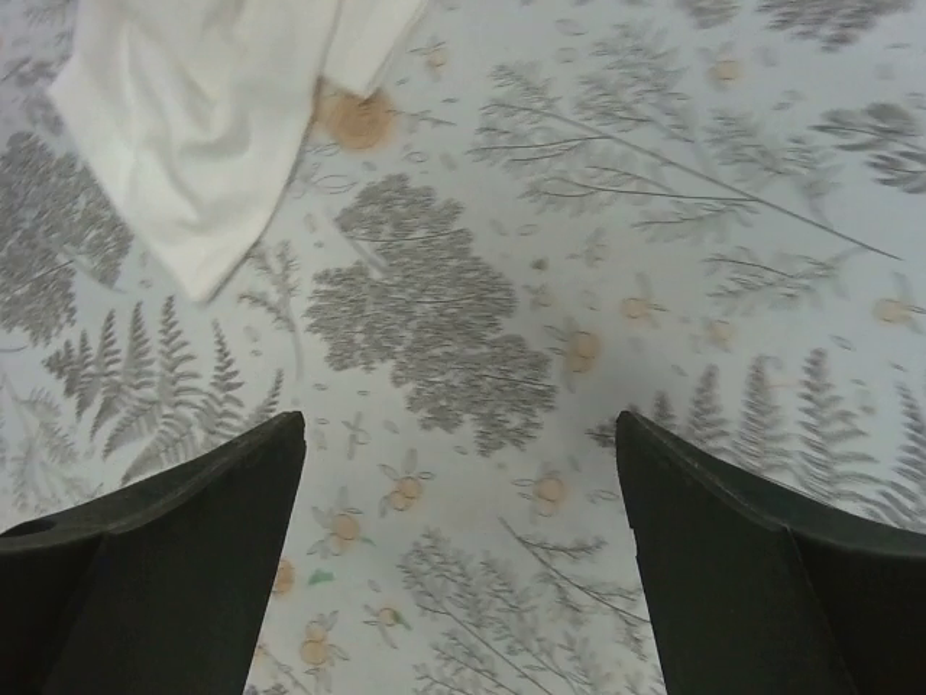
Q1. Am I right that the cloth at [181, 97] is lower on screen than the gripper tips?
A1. no

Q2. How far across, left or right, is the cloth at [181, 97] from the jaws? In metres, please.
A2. left 0.131 metres

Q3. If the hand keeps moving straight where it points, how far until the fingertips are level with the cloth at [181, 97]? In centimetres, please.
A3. 17.8 centimetres

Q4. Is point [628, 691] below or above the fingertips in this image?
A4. below

